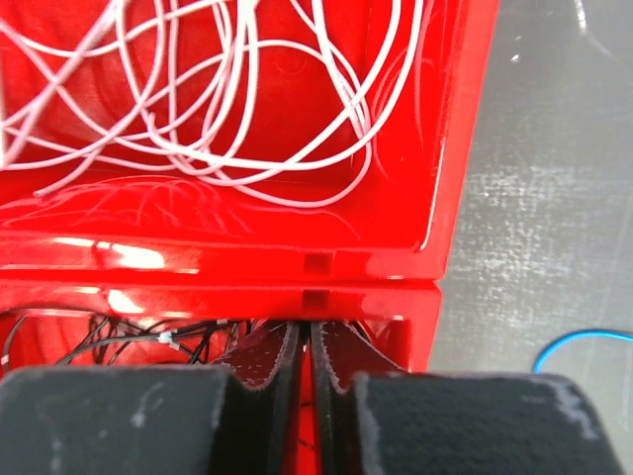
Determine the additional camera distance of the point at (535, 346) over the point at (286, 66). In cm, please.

2.7 centimetres.

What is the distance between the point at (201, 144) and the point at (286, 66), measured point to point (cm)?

4.5 centimetres.

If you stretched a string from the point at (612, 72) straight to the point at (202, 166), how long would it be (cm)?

16.0 centimetres.

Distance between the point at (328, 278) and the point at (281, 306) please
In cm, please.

1.5 centimetres.

